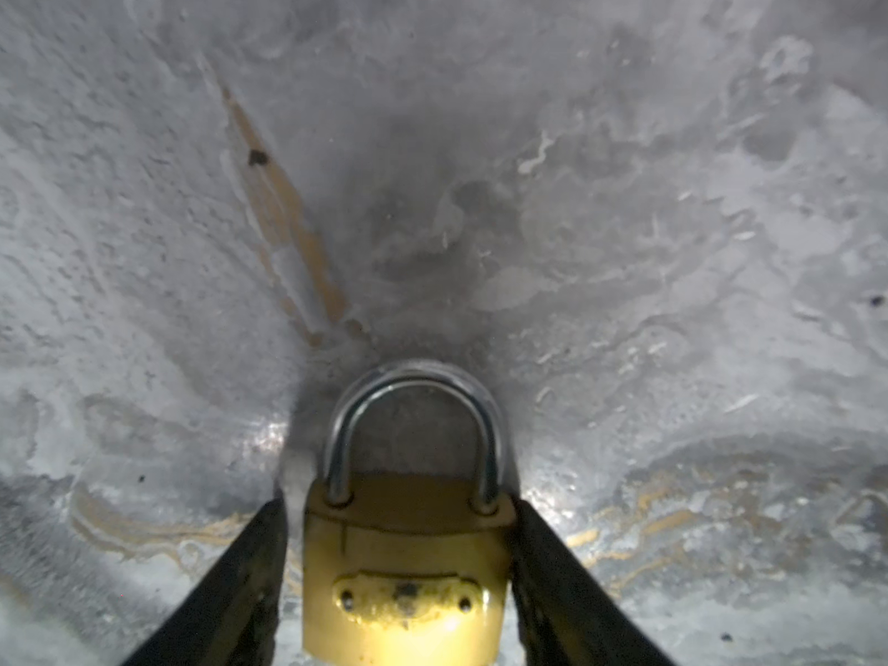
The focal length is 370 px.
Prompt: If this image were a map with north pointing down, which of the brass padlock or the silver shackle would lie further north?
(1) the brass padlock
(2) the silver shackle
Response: 1

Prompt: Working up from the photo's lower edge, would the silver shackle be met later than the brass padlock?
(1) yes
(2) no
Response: 1

